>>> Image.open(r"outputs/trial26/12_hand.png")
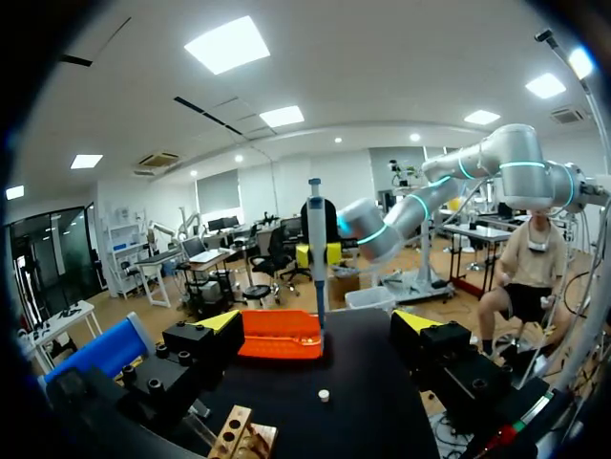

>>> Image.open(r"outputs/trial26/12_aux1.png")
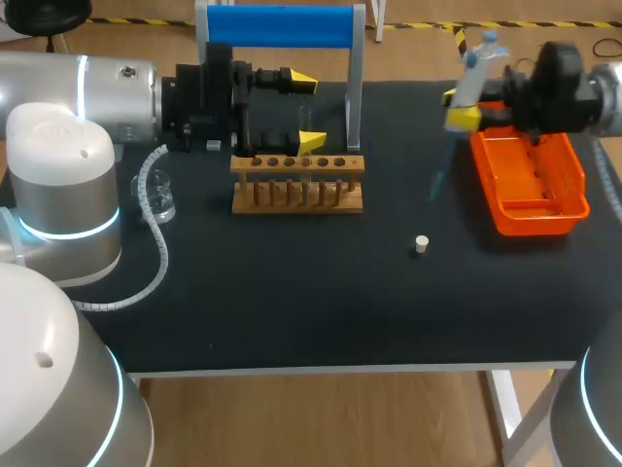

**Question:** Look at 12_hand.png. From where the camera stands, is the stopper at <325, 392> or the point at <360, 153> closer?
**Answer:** The stopper at <325, 392>.

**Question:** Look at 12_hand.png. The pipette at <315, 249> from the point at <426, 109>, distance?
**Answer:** 3.63 m.

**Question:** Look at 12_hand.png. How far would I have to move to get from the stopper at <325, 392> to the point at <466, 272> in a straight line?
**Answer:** 3.06 m.

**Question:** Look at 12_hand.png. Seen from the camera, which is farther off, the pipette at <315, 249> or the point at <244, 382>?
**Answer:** The point at <244, 382>.

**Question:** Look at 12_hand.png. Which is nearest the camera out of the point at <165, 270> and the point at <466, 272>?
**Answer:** The point at <466, 272>.

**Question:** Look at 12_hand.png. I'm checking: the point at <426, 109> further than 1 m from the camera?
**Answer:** Yes.

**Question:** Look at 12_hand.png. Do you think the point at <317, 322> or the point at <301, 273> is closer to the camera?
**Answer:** The point at <317, 322>.

